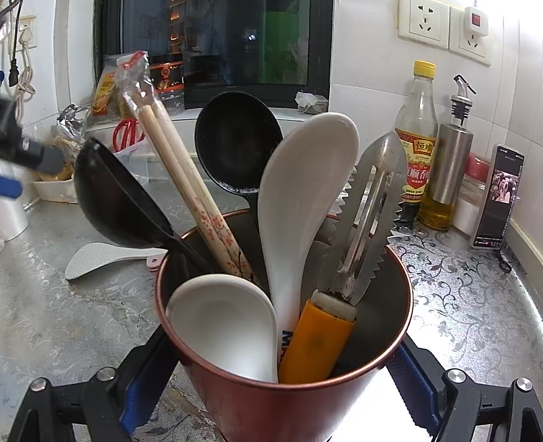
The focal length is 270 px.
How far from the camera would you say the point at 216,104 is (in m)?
0.12

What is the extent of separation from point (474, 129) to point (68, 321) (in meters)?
0.65

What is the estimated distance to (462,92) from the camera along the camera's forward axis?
0.29 metres

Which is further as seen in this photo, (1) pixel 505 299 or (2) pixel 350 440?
(1) pixel 505 299

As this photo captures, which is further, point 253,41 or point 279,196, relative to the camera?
point 253,41

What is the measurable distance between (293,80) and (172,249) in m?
0.53

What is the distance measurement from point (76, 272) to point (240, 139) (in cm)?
29.8

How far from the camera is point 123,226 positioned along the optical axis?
0.08 metres

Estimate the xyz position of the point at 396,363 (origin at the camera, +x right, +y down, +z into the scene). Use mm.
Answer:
(48, 54, 86)

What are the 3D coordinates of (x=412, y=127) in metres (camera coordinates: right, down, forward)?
(0.197, -0.136, 0.330)

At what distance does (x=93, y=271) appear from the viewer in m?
0.29

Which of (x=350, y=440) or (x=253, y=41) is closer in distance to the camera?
(x=350, y=440)

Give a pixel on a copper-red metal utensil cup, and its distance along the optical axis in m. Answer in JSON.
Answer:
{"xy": [287, 412], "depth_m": 0.067}

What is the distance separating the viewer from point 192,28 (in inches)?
19.52

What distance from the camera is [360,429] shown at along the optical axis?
0.14 meters

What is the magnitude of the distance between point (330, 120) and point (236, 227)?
63 millimetres

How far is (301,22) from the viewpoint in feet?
1.46

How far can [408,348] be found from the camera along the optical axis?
82 millimetres
